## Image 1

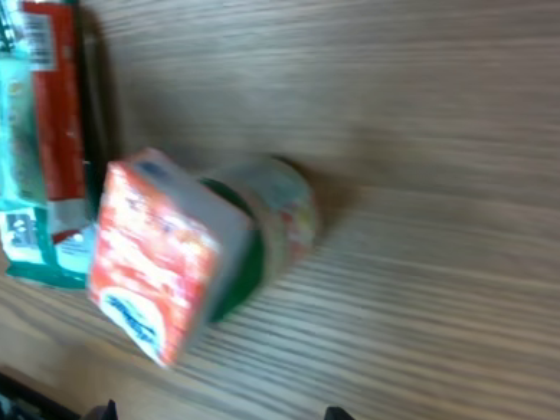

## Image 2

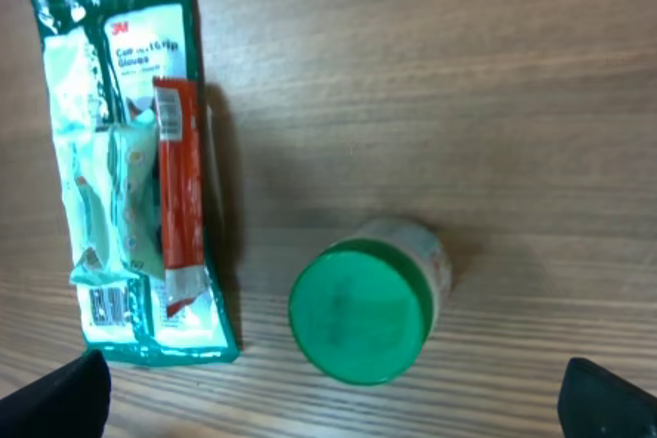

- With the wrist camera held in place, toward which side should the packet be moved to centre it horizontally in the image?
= right
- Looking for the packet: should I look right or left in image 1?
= left
